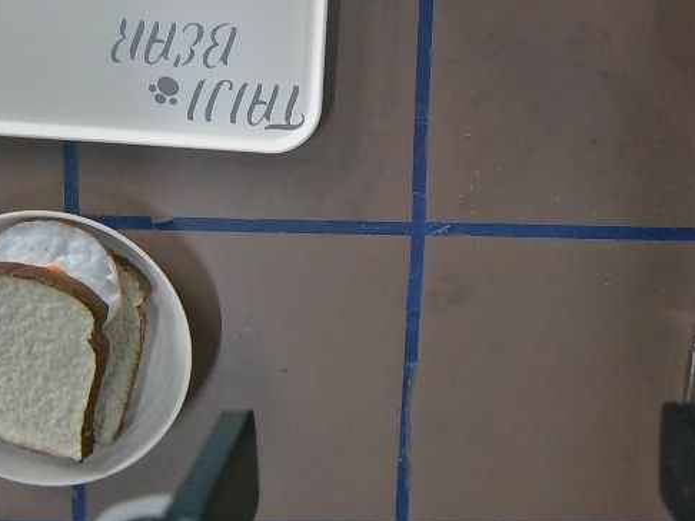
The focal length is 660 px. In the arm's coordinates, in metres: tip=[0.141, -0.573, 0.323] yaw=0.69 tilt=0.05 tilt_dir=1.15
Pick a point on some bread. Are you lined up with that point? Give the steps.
Bread: at (25, 354)
Spot straight below the gripper: (405, 231)
Error right in the image ≈ -0.256 m
Error up in the image ≈ -0.074 m
Image right, in the arm's axes = (cos(yaw), sin(yaw)) = (cos(0.69), sin(0.69)) = (0.771, 0.637)
Image up, in the arm's axes = (-sin(yaw), cos(yaw)) = (-0.637, 0.771)
Move = error right × image right + error up × image up = -0.256 × (0.771, 0.637) + (-0.074) × (-0.637, 0.771) = (-0.150, -0.220) m
Target = tip + move = (0.141, -0.573) + (-0.150, -0.220) = (-0.009, -0.793) m
Distance to move = √((-0.150)² + (-0.220)²) = 0.266 m
Lined up (within 0.02 m)? 0.266 ≥ 0.02, so no
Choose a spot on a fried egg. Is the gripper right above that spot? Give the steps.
Fried egg: at (53, 245)
Spot straight below the gripper: (405, 231)
Error right in the image ≈ -0.238 m
Error up in the image ≈ -0.002 m
Image right, in the arm's axes = (cos(yaw), sin(yaw)) = (cos(0.69), sin(0.69)) = (0.771, 0.637)
Image up, in the arm's axes = (-sin(yaw), cos(yaw)) = (-0.637, 0.771)
Move = error right × image right + error up × image up = -0.238 × (0.771, 0.637) + (-0.002) × (-0.637, 0.771) = (-0.182, -0.153) m
Target = tip + move = (0.141, -0.573) + (-0.182, -0.153) = (-0.041, -0.726) m
Distance to move = √((-0.182)² + (-0.153)²) = 0.238 m
Lined up (within 0.02 m)? 0.238 ≥ 0.02, so no
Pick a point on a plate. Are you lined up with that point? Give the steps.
Plate: at (162, 382)
Spot straight below the gripper: (405, 231)
Error right in the image ≈ -0.177 m
Error up in the image ≈ -0.107 m
Image right, in the arm's axes = (cos(yaw), sin(yaw)) = (cos(0.69), sin(0.69)) = (0.771, 0.637)
Image up, in the arm's axes = (-sin(yaw), cos(yaw)) = (-0.637, 0.771)
Move = error right × image right + error up × image up = -0.177 × (0.771, 0.637) + (-0.107) × (-0.637, 0.771) = (-0.068, -0.195) m
Target = tip + move = (0.141, -0.573) + (-0.068, -0.195) = (0.073, -0.768) m
Distance to move = √((-0.068)² + (-0.195)²) = 0.207 m
Lined up (within 0.02 m)? 0.207 ≥ 0.02, so no
